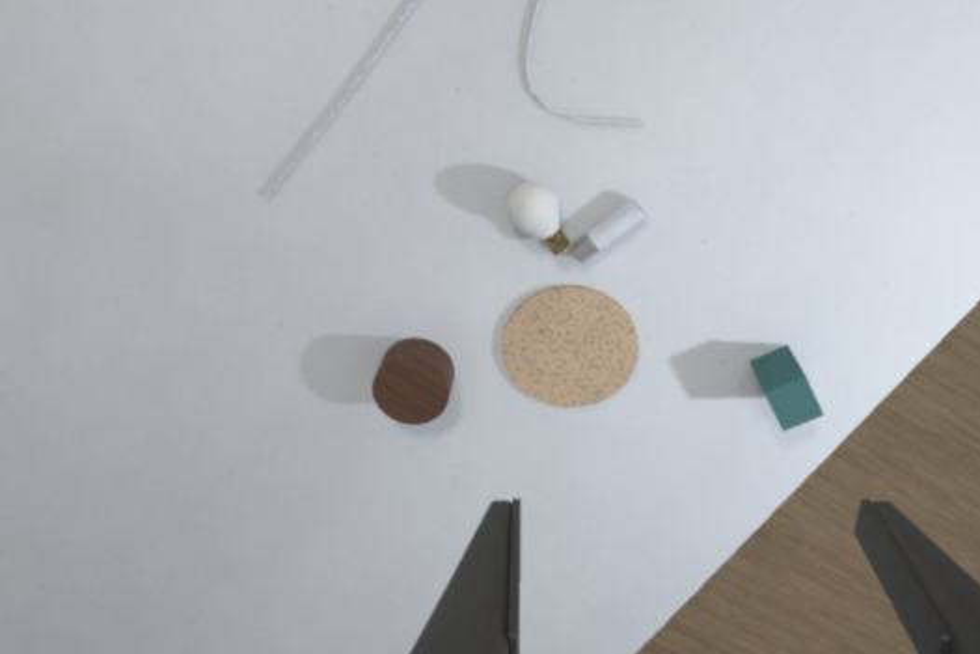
**Can you tell me the distance from the gripper's fingers to the coaster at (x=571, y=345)? Round it. Spell it out.**
Thirty-six centimetres

**In the approach direction, what's the distance between the fingertips and the battery? Round it. Spell it out.**
Thirty-one centimetres

**Align with the block: left or right?**
Right

**The block: still ahead of the fingertips after they advance 20 centimetres in the direction they face? Yes or no?**
Yes

**Does the bulb appear on the left or right relative to the tool tip?**
Left

**Looking at the image, how far left or right of the fingertips is the cylinder? Round it. Spell it out.**
Left by ten centimetres

**how much do we shift the wrist sideways to center the fingers on the spot at (x=800, y=99)
Round it. Spell it out.**
Right by thirteen centimetres

**how to center the jaws on the spot at (x=530, y=84)? left or right, up or down, how much
Round it. Spell it out.**
Left by three centimetres and up by two centimetres

